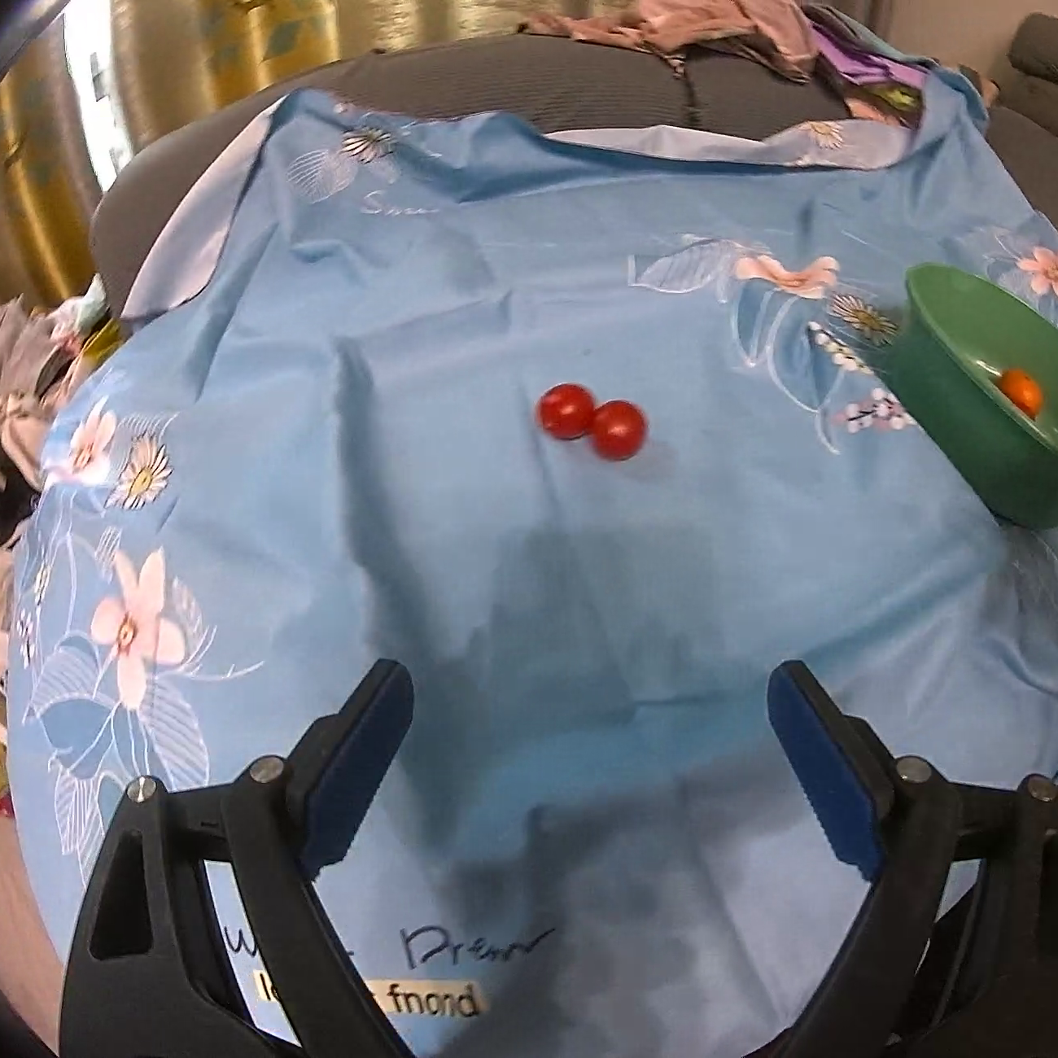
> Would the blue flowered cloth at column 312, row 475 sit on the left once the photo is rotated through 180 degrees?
no
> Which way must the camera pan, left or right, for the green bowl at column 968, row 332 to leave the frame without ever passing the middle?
left
